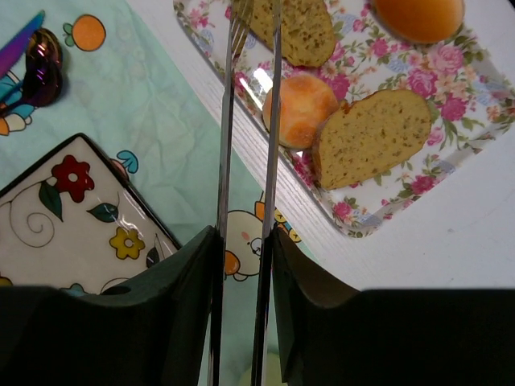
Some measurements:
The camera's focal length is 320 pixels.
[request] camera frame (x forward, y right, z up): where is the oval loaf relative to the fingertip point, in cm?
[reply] [12.7, 4.9, 16.2]
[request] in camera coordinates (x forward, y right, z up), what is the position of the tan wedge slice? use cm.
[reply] [26.8, 9.6, 5.2]
